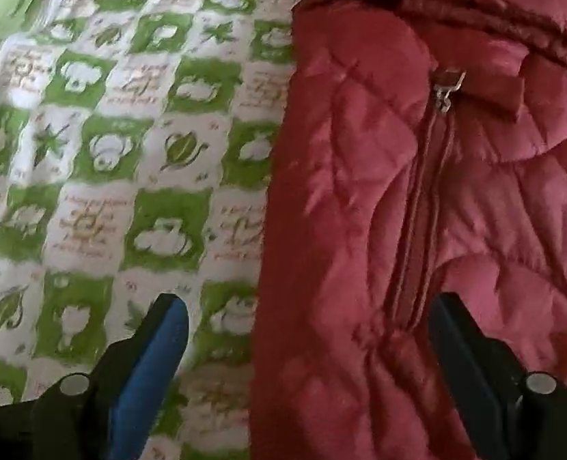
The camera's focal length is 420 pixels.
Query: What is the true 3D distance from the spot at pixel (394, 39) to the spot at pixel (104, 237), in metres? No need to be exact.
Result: roughly 0.21 metres
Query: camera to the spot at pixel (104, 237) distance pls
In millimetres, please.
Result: roughly 201 millimetres
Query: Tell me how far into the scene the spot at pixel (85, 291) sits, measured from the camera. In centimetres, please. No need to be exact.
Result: roughly 19 centimetres
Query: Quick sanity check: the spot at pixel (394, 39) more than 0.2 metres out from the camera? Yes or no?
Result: yes
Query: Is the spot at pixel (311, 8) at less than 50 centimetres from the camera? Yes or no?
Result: yes
